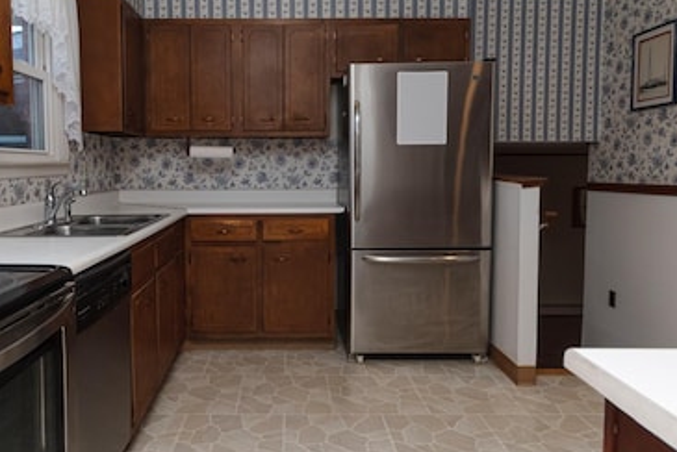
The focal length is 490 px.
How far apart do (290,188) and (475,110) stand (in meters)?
1.46

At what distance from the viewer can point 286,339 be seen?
323 cm

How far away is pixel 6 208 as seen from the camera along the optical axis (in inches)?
80.8

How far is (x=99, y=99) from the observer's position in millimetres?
2705

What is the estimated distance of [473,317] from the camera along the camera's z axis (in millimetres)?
3072

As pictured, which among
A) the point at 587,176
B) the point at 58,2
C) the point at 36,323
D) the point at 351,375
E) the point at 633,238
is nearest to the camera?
the point at 36,323

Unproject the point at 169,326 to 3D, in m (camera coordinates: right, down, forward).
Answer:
(-0.93, 0.54, 2.64)

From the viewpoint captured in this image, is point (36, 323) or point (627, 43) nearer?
point (36, 323)

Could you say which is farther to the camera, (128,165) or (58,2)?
(128,165)

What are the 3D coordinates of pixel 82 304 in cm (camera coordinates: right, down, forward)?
(-78, 24, 145)

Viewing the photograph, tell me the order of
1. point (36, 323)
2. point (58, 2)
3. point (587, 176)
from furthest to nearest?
point (587, 176) > point (58, 2) > point (36, 323)

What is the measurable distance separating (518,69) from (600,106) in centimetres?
65

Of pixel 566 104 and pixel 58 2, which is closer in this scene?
pixel 58 2

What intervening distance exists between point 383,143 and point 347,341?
129 centimetres

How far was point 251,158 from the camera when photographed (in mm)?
3648

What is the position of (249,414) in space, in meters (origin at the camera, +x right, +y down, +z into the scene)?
(-0.44, 0.89, 2.38)

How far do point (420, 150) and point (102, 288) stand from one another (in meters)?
1.92

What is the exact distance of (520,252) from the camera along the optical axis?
2.79 meters

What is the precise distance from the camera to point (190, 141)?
140 inches

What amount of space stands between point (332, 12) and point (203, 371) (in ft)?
8.26

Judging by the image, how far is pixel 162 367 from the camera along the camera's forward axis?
246 cm

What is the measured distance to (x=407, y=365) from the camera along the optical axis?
3.05 meters

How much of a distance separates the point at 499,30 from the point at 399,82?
4.41 ft
